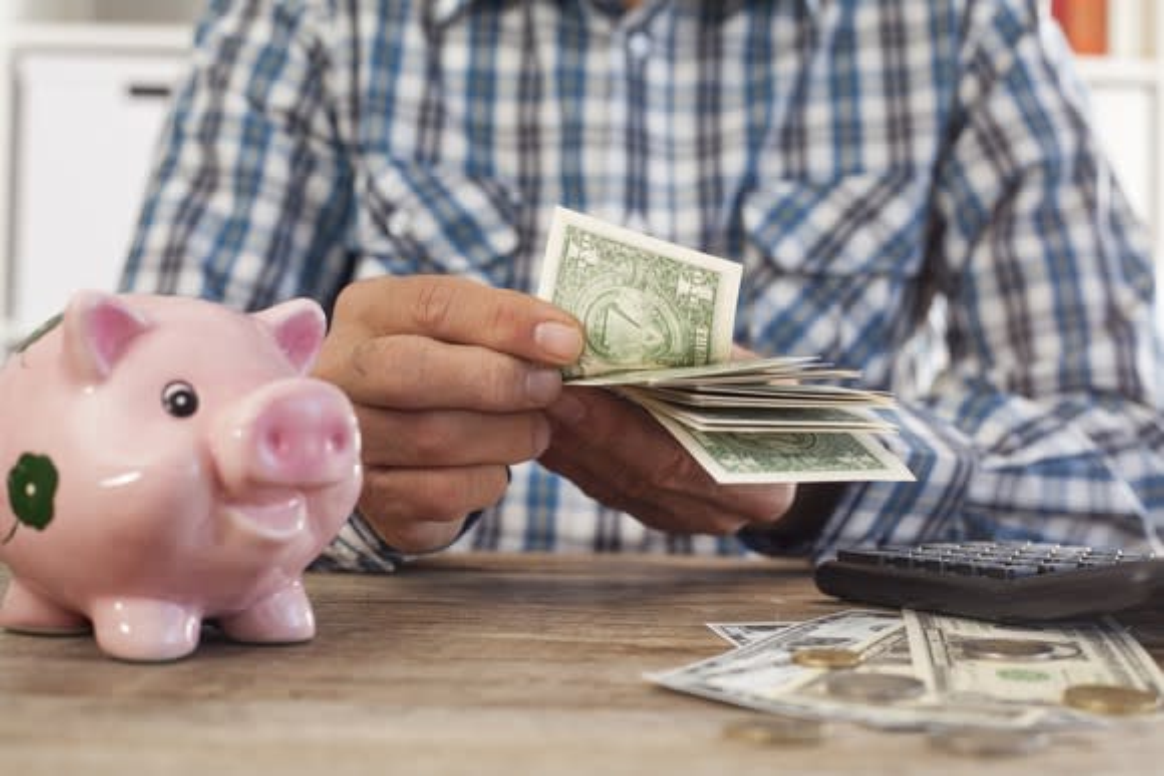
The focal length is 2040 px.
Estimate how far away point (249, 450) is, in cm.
50.2
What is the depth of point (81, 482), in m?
0.509
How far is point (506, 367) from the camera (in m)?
0.622
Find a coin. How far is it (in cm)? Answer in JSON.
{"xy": [988, 742], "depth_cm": 45.1}
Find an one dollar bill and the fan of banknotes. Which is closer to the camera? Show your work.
One dollar bill: at (639, 297), depth: about 66.1 cm
Fan of banknotes: at (699, 369), depth: about 59.6 cm
Depths: 59.6 < 66.1
Closer to the camera: fan of banknotes
